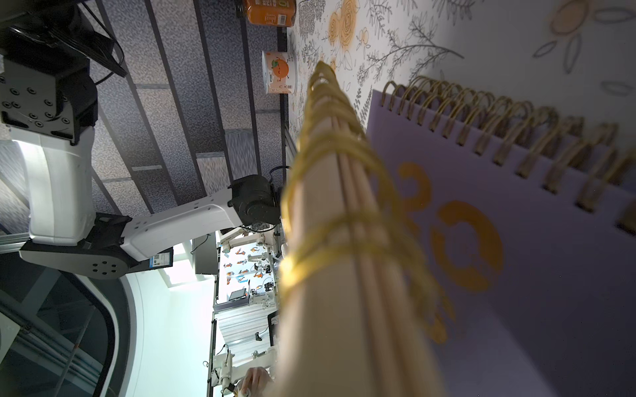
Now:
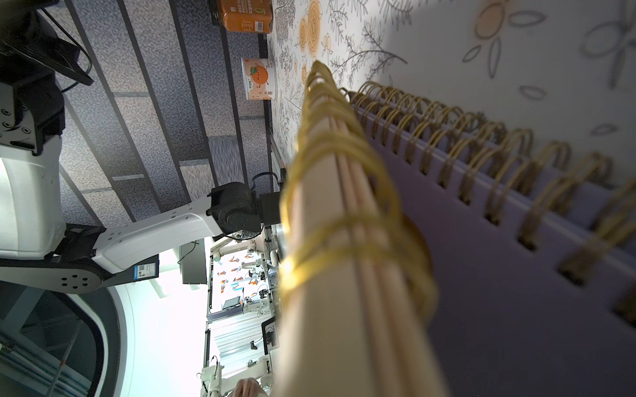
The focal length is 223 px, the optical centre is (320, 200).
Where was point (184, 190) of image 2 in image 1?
[199, 182]
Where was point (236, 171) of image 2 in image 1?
[250, 164]
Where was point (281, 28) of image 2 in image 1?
[306, 22]
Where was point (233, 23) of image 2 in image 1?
[256, 16]
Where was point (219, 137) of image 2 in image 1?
[235, 130]
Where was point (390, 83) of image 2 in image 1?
[442, 77]
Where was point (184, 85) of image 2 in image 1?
[203, 77]
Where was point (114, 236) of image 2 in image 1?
[140, 225]
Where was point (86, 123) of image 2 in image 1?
[109, 114]
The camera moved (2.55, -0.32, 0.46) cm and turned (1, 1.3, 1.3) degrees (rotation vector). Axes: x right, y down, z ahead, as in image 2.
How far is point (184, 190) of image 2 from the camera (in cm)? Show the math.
Match in image 1: (199, 182)
Lens distortion: small
Without the rotation = (199, 182) rotated by (-1, -1.3, -1.3) degrees = (192, 189)
Shift in x = 192 - 184 = 8 px, too small to triangulate
Depth ≈ 70.3 cm
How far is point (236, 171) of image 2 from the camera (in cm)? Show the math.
Match in image 1: (250, 164)
Lens distortion: small
Without the rotation = (250, 164) rotated by (-1, -1.3, -1.3) degrees = (244, 169)
Shift in x = 244 - 236 = 8 px, too small to triangulate
Depth ≈ 72.6 cm
